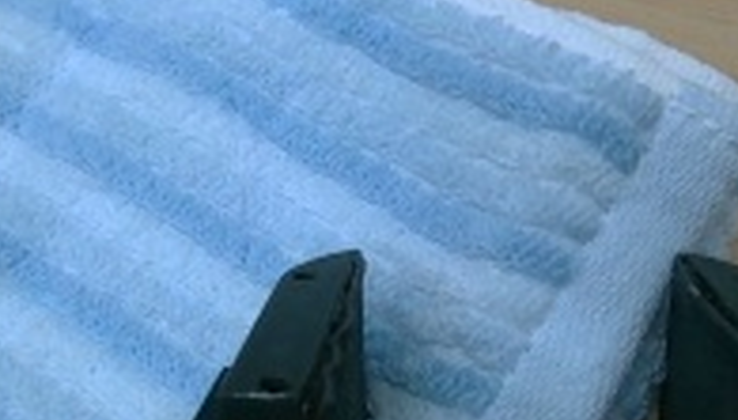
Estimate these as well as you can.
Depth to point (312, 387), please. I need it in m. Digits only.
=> 0.066
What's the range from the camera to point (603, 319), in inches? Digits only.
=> 3.5
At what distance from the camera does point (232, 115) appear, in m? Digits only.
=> 0.120
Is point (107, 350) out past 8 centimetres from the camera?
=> yep
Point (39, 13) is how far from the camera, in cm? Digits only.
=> 14.1
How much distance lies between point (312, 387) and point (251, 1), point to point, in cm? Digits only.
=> 7.7
